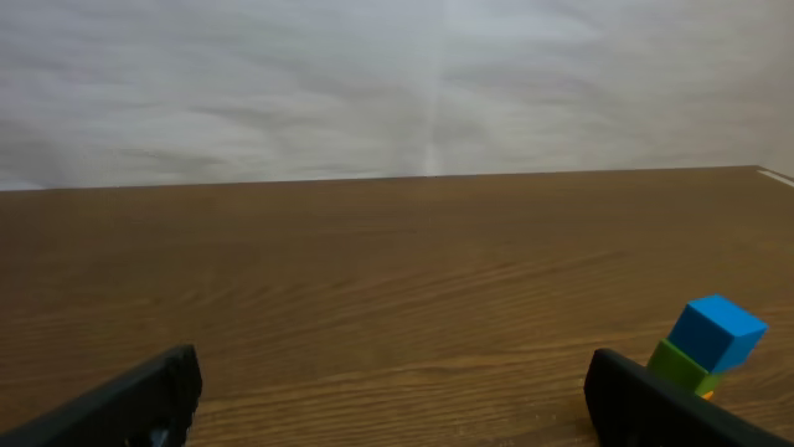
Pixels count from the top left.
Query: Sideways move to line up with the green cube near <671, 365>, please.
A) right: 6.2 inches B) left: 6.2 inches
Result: A) right: 6.2 inches
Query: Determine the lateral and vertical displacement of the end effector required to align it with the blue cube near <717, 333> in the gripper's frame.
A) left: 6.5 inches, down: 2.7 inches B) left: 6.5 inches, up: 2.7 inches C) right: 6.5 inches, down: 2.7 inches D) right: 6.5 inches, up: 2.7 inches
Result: C) right: 6.5 inches, down: 2.7 inches
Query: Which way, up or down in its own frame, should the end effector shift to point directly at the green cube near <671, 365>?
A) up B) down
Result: B) down
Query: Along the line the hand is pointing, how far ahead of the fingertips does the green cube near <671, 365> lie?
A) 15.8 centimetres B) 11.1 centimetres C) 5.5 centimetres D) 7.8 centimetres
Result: B) 11.1 centimetres
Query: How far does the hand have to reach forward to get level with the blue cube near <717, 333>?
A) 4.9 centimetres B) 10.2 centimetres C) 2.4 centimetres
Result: B) 10.2 centimetres
